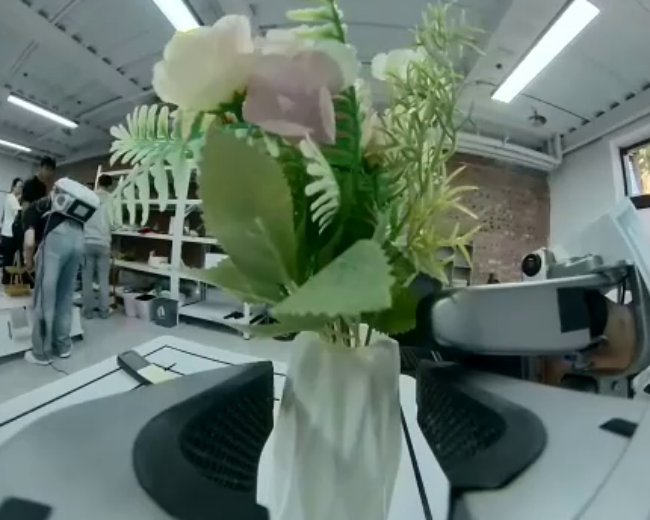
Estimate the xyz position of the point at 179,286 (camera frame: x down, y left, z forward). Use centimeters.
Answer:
(30.8, 165.3, 239.8)

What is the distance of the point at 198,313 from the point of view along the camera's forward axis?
7.759 ft

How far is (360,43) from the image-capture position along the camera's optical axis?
4.916 feet

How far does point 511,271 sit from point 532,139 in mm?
1900

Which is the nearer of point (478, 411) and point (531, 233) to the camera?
point (478, 411)

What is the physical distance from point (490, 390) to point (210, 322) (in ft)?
9.752

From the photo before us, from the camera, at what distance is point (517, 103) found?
1685 mm

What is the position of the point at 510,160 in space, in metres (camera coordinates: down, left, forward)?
(-1.312, -2.441, 2.325)

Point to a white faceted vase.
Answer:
(336, 464)

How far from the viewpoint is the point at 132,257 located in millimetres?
2913

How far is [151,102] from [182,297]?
2523 millimetres

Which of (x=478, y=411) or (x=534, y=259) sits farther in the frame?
(x=534, y=259)

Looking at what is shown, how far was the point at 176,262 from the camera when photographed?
92.37 inches

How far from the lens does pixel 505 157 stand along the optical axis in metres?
2.280

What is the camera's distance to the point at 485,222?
2.542m

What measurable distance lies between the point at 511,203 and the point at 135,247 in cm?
539.2

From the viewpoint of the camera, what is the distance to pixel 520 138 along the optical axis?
227.1cm

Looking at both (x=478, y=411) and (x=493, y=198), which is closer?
(x=478, y=411)
